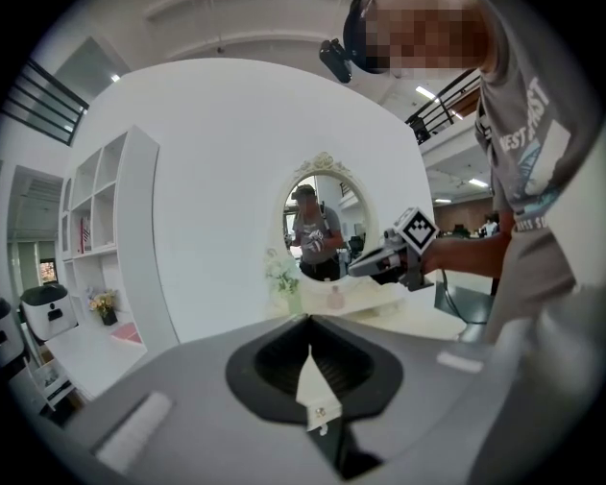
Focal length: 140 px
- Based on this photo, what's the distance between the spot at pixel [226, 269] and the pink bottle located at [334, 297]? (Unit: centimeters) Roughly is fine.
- Looks like 56 cm.
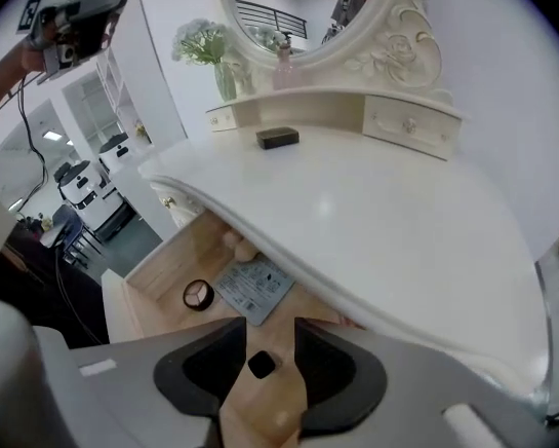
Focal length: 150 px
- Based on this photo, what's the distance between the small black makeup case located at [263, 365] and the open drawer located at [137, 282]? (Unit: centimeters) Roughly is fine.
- Looks like 22 cm.
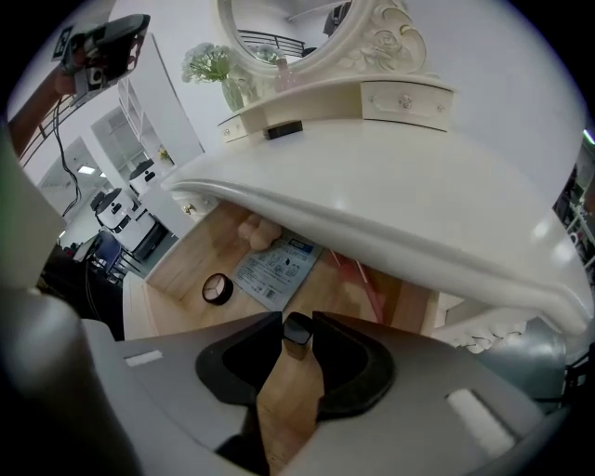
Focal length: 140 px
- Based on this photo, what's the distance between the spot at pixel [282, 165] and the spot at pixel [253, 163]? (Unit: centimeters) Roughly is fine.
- Looks like 5 cm.
